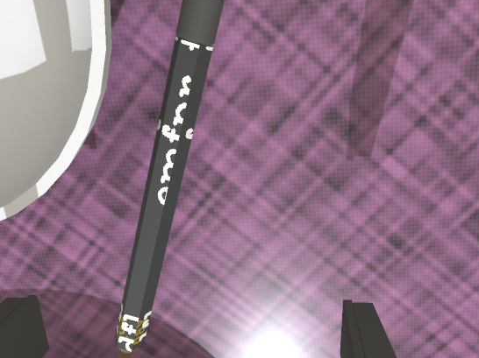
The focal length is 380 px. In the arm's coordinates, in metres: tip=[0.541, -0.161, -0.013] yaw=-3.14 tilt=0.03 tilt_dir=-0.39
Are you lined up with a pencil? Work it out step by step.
Pencil: pixel (168, 162)
Where the gripper would land: (218, 250)
Gap right in the image ≈ -0.011 m
Gap up in the image ≈ 0.035 m
Image right, in the arm's axes = (cos(yaw), sin(yaw)) = (cos(-3.14), sin(-3.14)) = (-1.000, -0.002)
Image up, in the arm's axes = (-sin(yaw), cos(yaw)) = (0.002, -1.000)
Move = gap right × image right + gap up × image up = -0.011 × (-1.000, -0.002) + 0.035 × (0.002, -1.000) = (0.011, -0.035) m
Target = tip + move = (0.541, -0.161) + (0.011, -0.035) = (0.552, -0.196) m
Length of the move = √(0.011² + (-0.035)²) = 0.037 m
Lined up (within 0.02 m)? 0.037 ≥ 0.02, so no
